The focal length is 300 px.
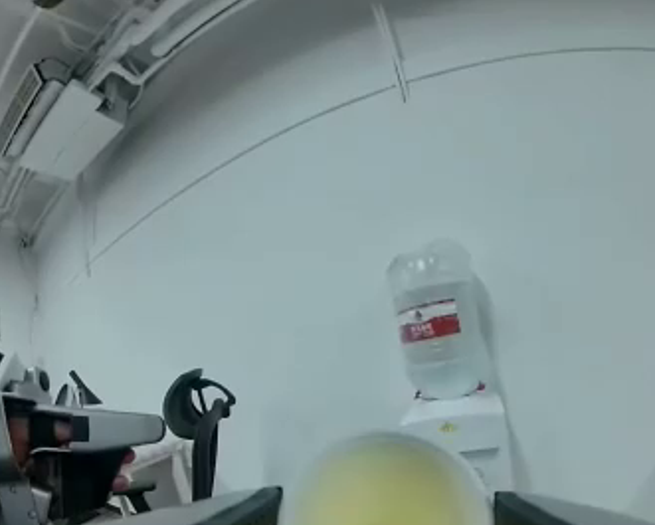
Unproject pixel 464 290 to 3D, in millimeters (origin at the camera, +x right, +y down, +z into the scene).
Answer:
(368, 65, 756)

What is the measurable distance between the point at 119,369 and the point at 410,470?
2.239 meters

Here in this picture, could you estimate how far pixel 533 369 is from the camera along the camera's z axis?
76.9 cm

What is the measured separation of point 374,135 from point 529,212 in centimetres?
65.4

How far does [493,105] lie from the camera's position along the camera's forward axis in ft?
3.271

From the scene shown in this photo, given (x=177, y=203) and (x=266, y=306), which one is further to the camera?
(x=177, y=203)

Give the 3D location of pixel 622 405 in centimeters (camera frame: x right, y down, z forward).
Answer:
(95.1, 41.8, 59.9)

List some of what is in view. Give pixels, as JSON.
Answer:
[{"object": "water dispenser", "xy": [466, 415]}]

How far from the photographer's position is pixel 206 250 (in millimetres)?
1476

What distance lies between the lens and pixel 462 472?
7.2cm

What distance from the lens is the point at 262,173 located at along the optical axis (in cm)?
139.9

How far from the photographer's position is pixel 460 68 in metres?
1.084

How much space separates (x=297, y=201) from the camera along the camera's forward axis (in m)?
1.282

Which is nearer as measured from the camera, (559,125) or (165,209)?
(559,125)

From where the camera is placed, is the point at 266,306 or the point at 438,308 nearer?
the point at 438,308

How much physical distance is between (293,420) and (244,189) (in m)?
1.050

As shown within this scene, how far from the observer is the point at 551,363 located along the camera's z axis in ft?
2.448

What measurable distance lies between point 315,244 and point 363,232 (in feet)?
0.651
